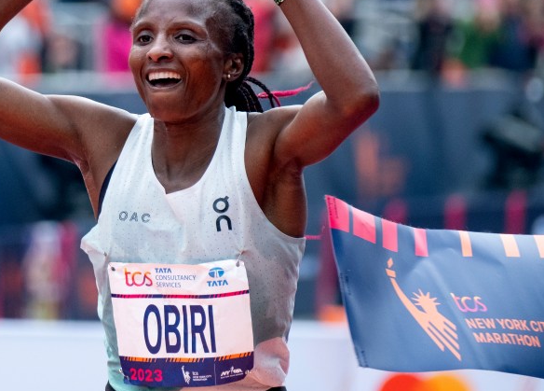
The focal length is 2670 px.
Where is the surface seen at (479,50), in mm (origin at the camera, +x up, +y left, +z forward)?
(1668, -2394, 30874)

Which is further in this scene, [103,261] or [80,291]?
[80,291]

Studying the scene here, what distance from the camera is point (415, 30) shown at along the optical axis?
96.1 feet

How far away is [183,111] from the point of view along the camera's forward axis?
7.01 metres

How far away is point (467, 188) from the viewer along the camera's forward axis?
87.7ft

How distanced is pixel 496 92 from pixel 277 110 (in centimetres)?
2016

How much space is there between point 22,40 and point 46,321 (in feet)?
13.1

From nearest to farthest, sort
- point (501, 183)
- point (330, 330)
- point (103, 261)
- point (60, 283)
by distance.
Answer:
point (103, 261) < point (330, 330) < point (60, 283) < point (501, 183)

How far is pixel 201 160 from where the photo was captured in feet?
23.7

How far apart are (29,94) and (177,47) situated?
0.62 meters

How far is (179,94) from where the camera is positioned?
6.97 m

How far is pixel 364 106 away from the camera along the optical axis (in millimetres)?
6734

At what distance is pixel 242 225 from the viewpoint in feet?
22.8

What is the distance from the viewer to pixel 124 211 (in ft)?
23.3

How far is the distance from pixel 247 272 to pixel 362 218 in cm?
113

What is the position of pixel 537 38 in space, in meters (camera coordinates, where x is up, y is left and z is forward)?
(1.89, -3.21, 32.22)

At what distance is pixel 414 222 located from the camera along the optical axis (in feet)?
78.0

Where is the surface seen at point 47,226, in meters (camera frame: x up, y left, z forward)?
(-0.23, 1.67, 19.82)

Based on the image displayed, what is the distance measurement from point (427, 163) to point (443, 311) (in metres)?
18.2

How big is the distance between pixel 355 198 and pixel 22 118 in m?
16.8

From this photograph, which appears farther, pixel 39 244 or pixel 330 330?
pixel 39 244

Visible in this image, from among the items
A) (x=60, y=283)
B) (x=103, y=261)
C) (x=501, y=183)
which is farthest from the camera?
(x=501, y=183)
